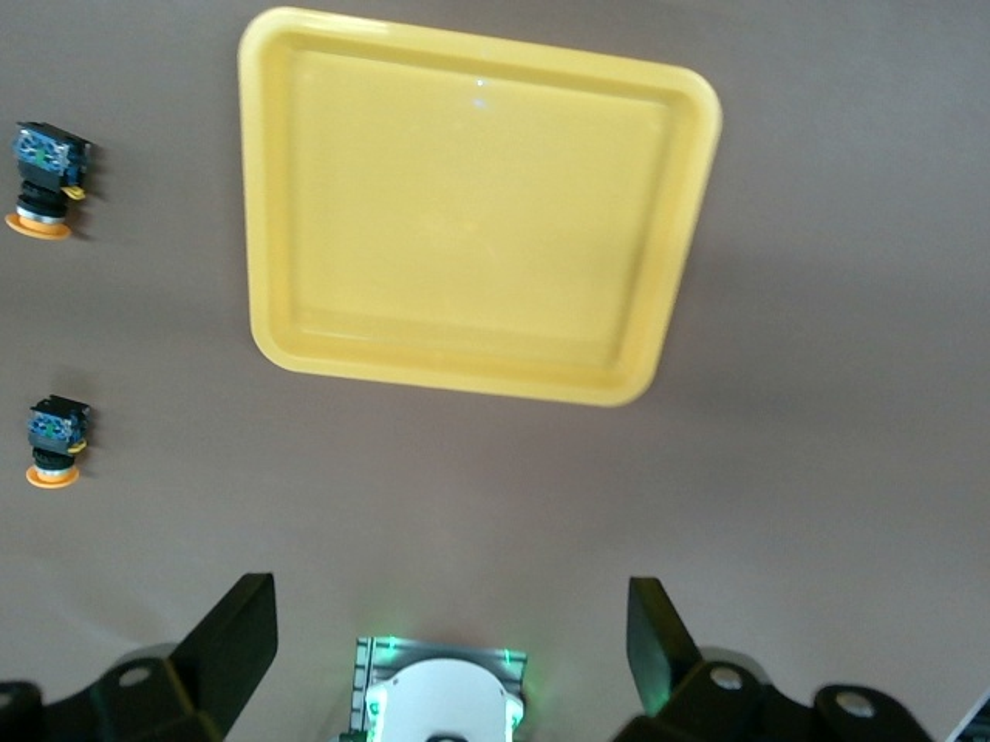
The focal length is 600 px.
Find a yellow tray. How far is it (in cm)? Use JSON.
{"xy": [472, 204], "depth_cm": 47.0}
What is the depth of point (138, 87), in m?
0.43
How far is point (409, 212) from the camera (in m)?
0.47
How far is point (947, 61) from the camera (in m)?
0.43
